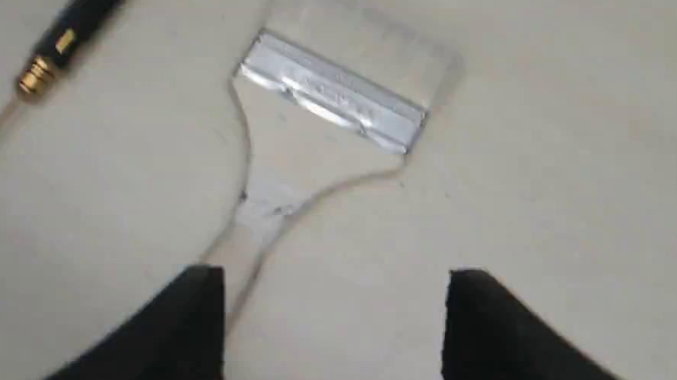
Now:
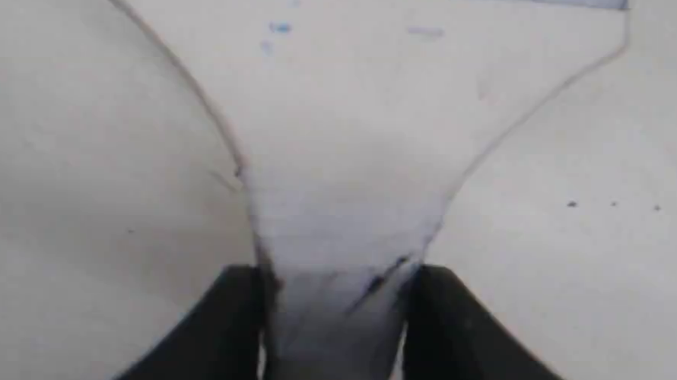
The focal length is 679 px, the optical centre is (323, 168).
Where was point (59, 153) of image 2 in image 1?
[145, 103]
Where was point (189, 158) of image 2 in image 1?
[207, 118]
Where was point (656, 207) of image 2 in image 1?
[445, 194]
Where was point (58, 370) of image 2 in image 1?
[116, 207]
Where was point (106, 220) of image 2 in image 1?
[159, 139]
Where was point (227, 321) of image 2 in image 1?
on the gripper
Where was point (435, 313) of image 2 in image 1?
on the gripper
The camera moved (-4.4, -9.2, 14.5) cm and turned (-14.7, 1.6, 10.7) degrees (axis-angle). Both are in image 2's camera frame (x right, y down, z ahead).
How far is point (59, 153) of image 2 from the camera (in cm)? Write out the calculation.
Same point in image 1: (145, 103)
Lens distortion: small
Without the rotation = (145, 103) rotated by (14.7, -1.6, -10.7) degrees = (88, -42)
Disparity in y = -42 − 153 = -195 px
Pixels from centre = -42 − 168 = -210 px
Depth = (focal length × move down − pixels from centre × move ahead) ÷ disparity = (679 × (-9.2) − (-210) × 14.5) ÷ (-195) = (-6246.8 − (-3045)) ÷ (-195) = -3201.8 ÷ (-195) = 16.4 cm
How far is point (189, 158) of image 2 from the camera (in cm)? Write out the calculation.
Same point in image 1: (207, 118)
Lens distortion: small
Without the rotation = (207, 118) rotated by (14.7, -1.6, -10.7) degrees = (157, -38)
Disparity in y = -38 − 158 = -196 px
Pixels from centre = -38 − 168 = -206 px
Depth = (focal length × move down − pixels from centre × move ahead) ÷ disparity = (679 × (-9.2) − (-206) × 14.5) ÷ (-196) = (-6246.8 − (-2987)) ÷ (-196) = -3259.8 ÷ (-196) = 16.6 cm
